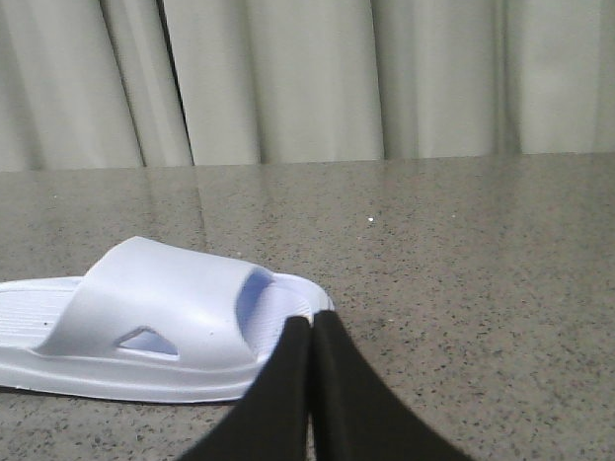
(1) What distance separates pixel (x=124, y=114) from the camera?
(A) 41.7 centimeters
(B) 68.7 centimeters
(C) 25.3 centimeters
Solution: (B) 68.7 centimeters
(2) Tell me how far into the scene pixel (x=406, y=447) sits, measured from the camera.
(A) 12.6 centimeters
(B) 3.2 centimeters
(C) 6.4 centimeters
(D) 24.8 centimeters
Solution: (C) 6.4 centimeters
(3) From this vantage point, how far off is pixel (x=584, y=120)?
(A) 56.1 centimeters
(B) 115.7 centimeters
(C) 13.2 centimeters
(D) 27.2 centimeters
Solution: (A) 56.1 centimeters
(4) Relative to the camera, is pixel (x=461, y=383) nearer than pixel (x=295, y=305)?
(A) Yes
(B) No
Solution: (A) Yes
(5) If I drew a straight line from pixel (x=461, y=383) to pixel (x=221, y=306), how long would it be?
(A) 12.4 centimeters
(B) 4.3 centimeters
(C) 7.3 centimeters
Solution: (A) 12.4 centimeters
(6) Pixel (x=221, y=306) is how far from the camera?
(A) 24.5 centimeters
(B) 36.3 centimeters
Solution: (A) 24.5 centimeters
